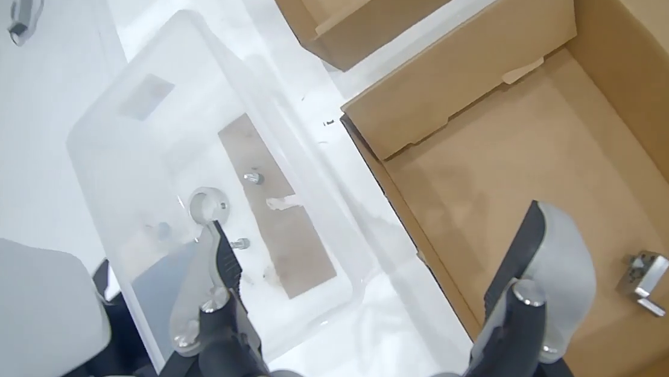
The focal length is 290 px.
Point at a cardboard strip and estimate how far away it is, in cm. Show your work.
Position in the image: (291, 244)
Edges: (230, 124), (312, 288)
Span in pixels = √((312 − 230)² + (288 − 124)²) = 183 px
True span ≈ 21.6 cm
Depth = focal length × true span ÷ span in pixels = 290 × 21.6 ÷ 183 = 34.2 cm
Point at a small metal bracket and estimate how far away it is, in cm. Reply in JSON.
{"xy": [644, 276], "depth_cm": 21.4}
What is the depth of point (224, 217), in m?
0.335
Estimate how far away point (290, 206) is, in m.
0.317
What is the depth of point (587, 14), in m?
0.221
